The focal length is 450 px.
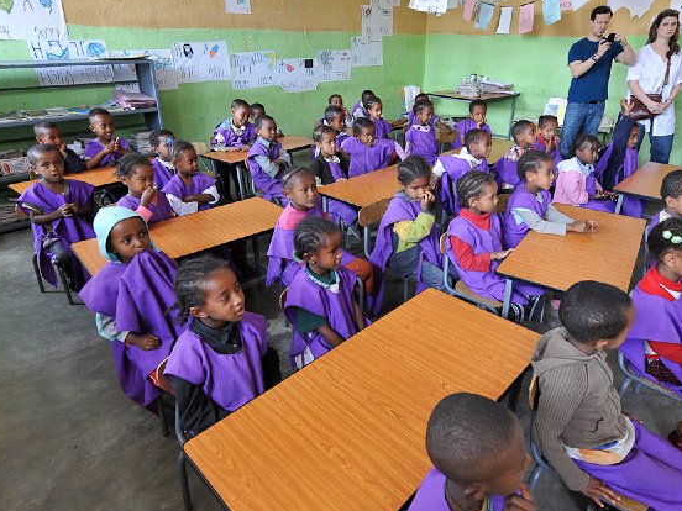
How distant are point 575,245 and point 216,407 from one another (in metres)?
1.82

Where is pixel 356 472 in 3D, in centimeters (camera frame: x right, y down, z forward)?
(4, 51, 108)

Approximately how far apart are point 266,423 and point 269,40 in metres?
5.50

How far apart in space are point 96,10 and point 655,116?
540 centimetres

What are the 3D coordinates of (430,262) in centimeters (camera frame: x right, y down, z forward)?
(51, 3, 251)

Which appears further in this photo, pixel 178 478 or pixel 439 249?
pixel 439 249

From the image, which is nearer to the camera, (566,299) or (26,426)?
(566,299)

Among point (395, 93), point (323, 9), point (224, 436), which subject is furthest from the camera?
point (395, 93)

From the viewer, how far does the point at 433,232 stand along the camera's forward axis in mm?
2526

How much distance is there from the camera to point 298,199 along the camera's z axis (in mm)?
2391

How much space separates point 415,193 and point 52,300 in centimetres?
262

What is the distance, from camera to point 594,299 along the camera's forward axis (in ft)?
4.02

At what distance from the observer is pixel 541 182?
2456 mm

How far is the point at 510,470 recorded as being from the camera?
0.83m

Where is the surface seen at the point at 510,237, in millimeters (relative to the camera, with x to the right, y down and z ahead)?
(993, -107, 2543)

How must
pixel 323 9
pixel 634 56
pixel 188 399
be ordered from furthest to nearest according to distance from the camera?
pixel 323 9 > pixel 634 56 > pixel 188 399

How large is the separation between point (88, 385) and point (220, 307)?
1.45 meters

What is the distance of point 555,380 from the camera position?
47.2 inches

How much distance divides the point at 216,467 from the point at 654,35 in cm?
479

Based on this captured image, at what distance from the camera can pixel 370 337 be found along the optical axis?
60.3 inches

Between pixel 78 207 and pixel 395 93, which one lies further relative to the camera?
pixel 395 93

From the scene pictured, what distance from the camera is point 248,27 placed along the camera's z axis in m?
5.40

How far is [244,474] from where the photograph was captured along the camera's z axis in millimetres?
1085
